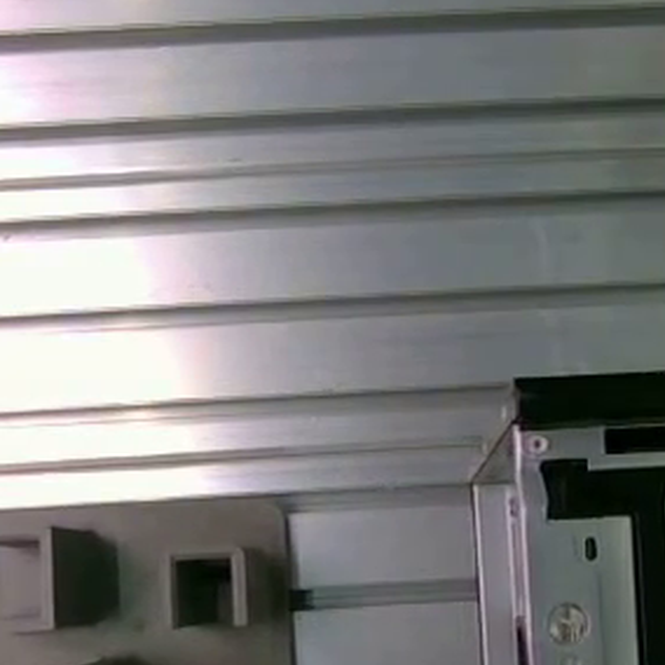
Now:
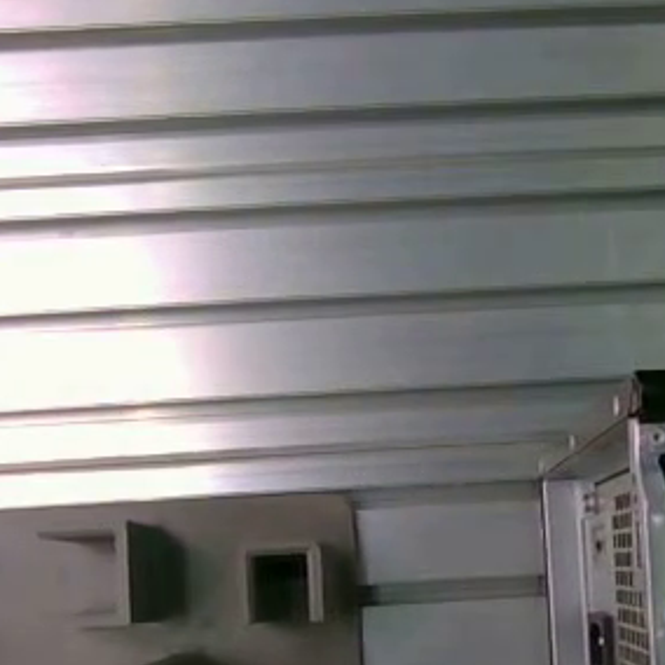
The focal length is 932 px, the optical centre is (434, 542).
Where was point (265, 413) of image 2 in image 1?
[199, 417]
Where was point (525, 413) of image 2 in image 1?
[458, 417]
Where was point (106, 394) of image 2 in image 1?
[40, 399]
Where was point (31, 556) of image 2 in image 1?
out of view
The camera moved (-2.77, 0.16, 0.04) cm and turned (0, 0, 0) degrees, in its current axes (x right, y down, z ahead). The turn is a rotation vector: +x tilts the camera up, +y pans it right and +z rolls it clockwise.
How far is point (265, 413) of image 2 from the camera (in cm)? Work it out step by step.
Match in image 1: (199, 417)
Lens distortion: small
Corrected for the turn = (199, 417) rotated by (0, 0, 0) degrees = (199, 417)
Shift in x = 199 − 265 = -66 px
Pixels from centre = 199 − 434 = -235 px
Depth = (focal length × move right − pixels from centre × move ahead) ÷ shift = (932 × (-2.77) − (-235) × 0.04) ÷ (-66) = (-2581.64 − (-9.4)) ÷ (-66) = -2572.24 ÷ (-66) = 39.0 cm
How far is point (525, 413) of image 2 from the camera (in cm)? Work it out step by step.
Match in image 1: (458, 417)
Lens distortion: small
Corrected for the turn = (458, 417) rotated by (0, 0, 0) degrees = (458, 417)
Shift in x = 458 − 525 = -67 px
Pixels from centre = 458 − 434 = 24 px
Depth = (focal length × move right − pixels from centre × move ahead) ÷ shift = (932 × (-2.77) − 24 × 0.04) ÷ (-67) = (-2581.64 − 0.96) ÷ (-67) = -2582.6 ÷ (-67) = 38.5 cm
